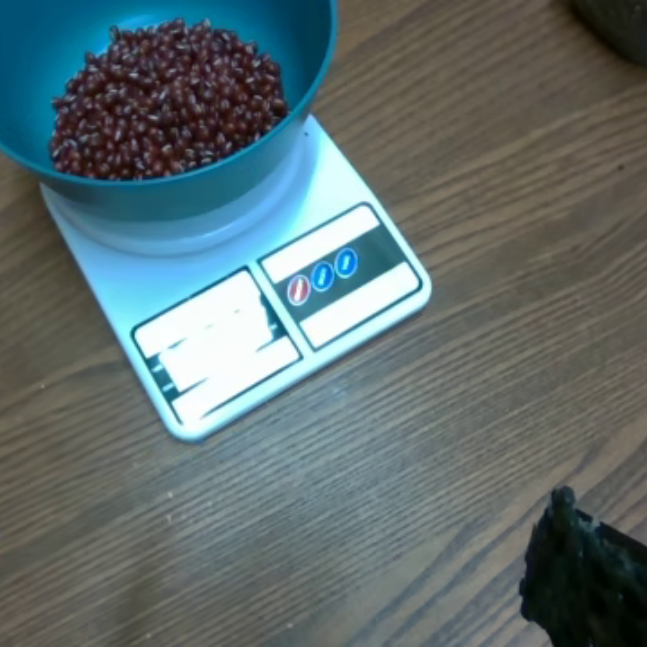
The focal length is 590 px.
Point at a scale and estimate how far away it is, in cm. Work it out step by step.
Pixel: (247, 290)
Endpoints: (109, 320), (357, 178)
Span in pixels = √((357 - 109)² + (320 - 178)²) = 286 px
True span ≈ 14.9 cm
Distance = focal length · true span / span in pixels = 590 · 14.9 / 286 = 30.7 cm
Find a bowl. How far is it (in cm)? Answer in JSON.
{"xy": [22, 42], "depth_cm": 28.4}
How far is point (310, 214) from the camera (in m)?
0.306
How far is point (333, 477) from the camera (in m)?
0.283
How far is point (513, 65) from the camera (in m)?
0.364
